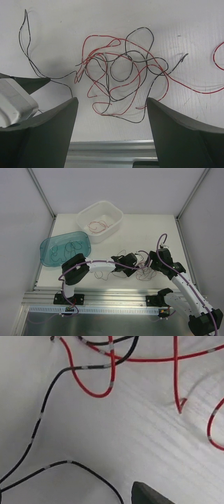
1. Looking at this photo, what's the depth of the point at (14, 442)? Use a full sentence.
The distance between the lens and the point at (14, 442) is 156 millimetres.
2. What's the depth of the point at (212, 358) in this frame? Use a full sentence.
The estimated depth of the point at (212, 358) from the camera is 160 millimetres.
3. Straight-line distance, the point at (48, 502) to the point at (171, 435)? Use a full sentence.
The direct distance between the point at (48, 502) and the point at (171, 435) works out to 73 millimetres.
4. Please tell me the depth of the point at (12, 356) as seen from the camera. Use a full sentence.
The range from the camera to the point at (12, 356) is 151 millimetres.
5. What distance is there between the point at (12, 356) and the point at (213, 378)? Use a full sentence.
A straight line from the point at (12, 356) to the point at (213, 378) would be 98 millimetres long.
